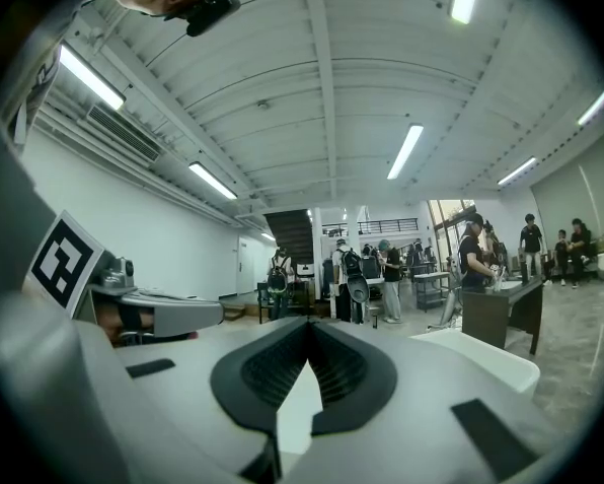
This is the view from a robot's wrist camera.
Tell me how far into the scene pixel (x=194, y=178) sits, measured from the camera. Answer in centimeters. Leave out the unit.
264

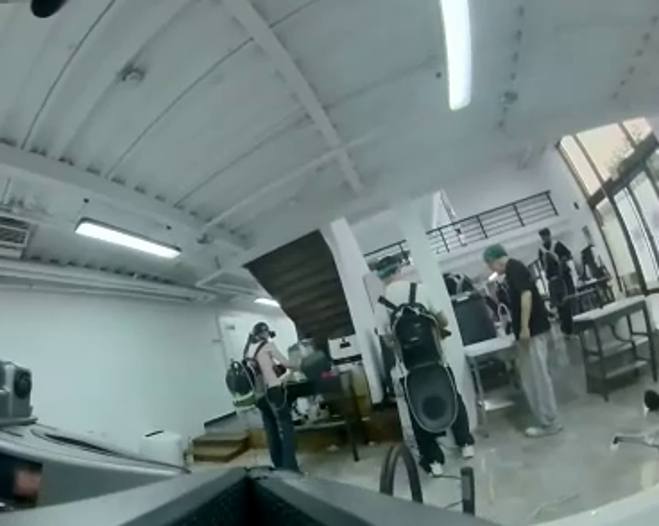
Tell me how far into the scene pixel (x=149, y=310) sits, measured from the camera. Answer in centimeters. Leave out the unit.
347

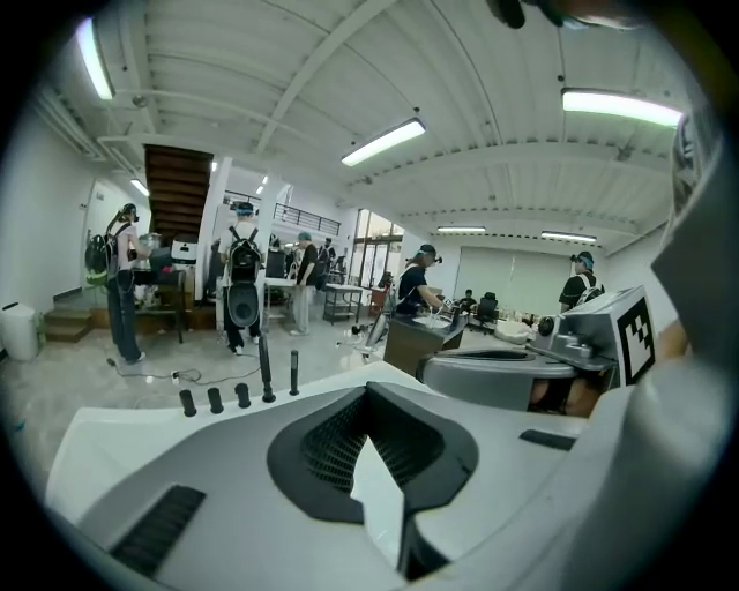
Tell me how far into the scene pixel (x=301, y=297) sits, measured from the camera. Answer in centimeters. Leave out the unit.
262

